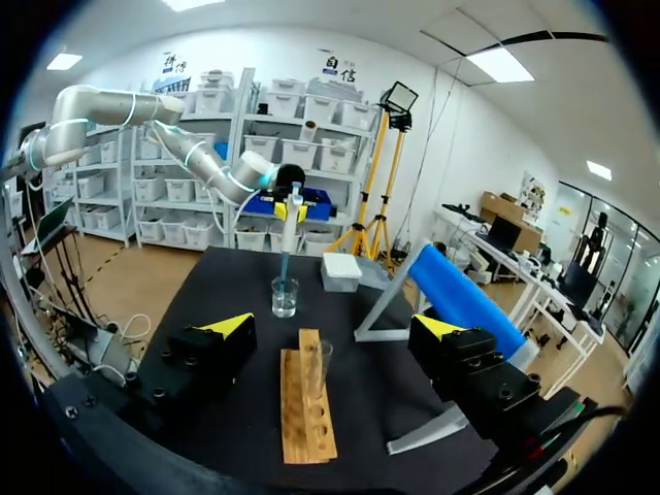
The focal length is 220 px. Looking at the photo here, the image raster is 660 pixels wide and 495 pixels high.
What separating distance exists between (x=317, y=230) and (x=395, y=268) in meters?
1.030

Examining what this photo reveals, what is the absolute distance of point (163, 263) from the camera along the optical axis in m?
1.628

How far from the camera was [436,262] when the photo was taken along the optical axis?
1.115 feet

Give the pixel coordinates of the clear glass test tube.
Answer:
(316,372)

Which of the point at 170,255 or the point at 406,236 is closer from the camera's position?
the point at 170,255

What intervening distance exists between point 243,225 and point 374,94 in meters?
1.991

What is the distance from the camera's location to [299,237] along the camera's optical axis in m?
2.151

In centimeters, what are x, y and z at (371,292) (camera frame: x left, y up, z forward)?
(-11.8, -16.2, 67.1)

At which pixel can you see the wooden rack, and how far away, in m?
(304, 411), 0.226 m

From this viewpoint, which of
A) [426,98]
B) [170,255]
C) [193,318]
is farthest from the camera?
[426,98]

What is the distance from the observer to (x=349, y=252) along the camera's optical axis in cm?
222.6

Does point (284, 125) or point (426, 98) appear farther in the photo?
point (426, 98)

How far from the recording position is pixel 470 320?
23.2 centimetres

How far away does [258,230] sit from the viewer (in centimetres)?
207.4

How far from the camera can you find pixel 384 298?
433mm

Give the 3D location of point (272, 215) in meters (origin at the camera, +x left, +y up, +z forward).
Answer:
(0.540, 0.229, 1.844)

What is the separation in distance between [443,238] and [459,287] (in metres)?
2.923

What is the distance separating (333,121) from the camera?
176.2 centimetres

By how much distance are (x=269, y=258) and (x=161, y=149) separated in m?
1.831
